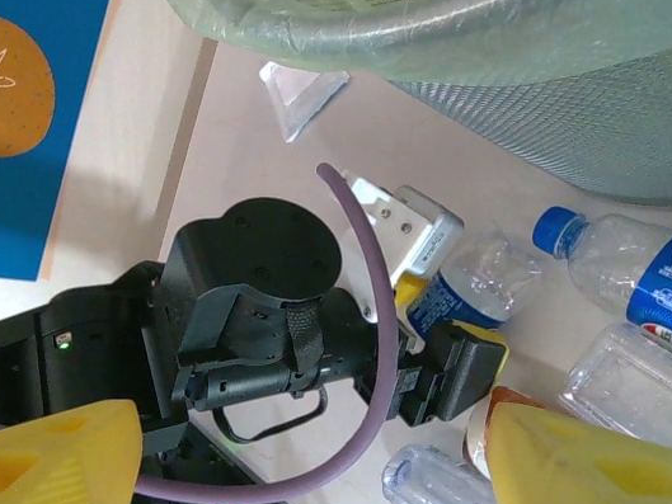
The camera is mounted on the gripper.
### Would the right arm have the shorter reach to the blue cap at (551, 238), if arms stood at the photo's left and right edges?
yes

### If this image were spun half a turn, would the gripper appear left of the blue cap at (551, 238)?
no

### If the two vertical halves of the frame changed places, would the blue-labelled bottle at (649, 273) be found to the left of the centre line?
yes

